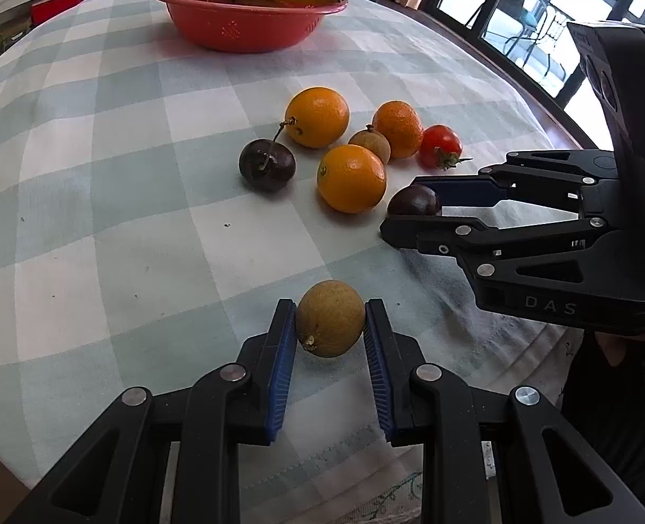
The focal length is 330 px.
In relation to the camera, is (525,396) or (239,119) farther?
(239,119)

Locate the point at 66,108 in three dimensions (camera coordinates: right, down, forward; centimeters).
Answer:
(-18.9, -10.5, 16.6)

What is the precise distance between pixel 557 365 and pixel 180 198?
0.239 m

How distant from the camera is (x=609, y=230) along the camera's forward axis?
98 millimetres

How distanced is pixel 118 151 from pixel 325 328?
0.529ft

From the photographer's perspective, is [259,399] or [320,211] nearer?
[259,399]

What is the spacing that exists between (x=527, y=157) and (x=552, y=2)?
2.543 metres

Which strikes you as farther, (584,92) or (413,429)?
(584,92)

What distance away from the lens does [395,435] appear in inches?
2.78

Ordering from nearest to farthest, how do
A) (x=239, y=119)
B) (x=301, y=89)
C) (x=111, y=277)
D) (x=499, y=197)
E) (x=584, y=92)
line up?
(x=111, y=277) < (x=499, y=197) < (x=239, y=119) < (x=301, y=89) < (x=584, y=92)

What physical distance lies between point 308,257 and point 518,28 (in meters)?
2.634

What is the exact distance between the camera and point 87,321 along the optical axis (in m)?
0.116

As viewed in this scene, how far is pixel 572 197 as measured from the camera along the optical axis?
0.451 feet

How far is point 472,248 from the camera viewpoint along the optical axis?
127 mm

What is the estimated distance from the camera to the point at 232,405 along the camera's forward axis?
74mm

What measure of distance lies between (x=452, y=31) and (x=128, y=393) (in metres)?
2.794

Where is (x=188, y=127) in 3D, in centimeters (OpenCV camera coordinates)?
(-8.7, -8.4, 18.5)

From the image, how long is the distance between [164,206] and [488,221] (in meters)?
0.203

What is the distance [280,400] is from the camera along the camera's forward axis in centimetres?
8.6

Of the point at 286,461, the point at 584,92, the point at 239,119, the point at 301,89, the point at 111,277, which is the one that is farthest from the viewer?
the point at 584,92

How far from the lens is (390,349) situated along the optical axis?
9.4 cm

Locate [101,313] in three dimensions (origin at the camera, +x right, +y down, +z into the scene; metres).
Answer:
(-0.097, 0.025, 0.120)

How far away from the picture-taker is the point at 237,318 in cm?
13.7
